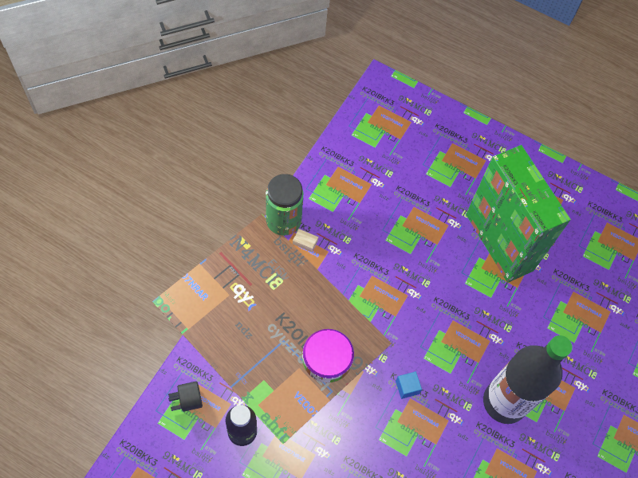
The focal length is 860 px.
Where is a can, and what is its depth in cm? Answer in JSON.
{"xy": [328, 355], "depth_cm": 142.0}
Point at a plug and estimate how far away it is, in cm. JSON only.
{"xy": [187, 397], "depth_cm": 137.3}
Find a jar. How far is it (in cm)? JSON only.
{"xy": [284, 204], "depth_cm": 143.6}
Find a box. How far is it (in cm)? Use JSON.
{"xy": [516, 213], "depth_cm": 139.5}
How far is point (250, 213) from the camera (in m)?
2.311
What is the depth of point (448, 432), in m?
1.414
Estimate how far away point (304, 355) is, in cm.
142.0
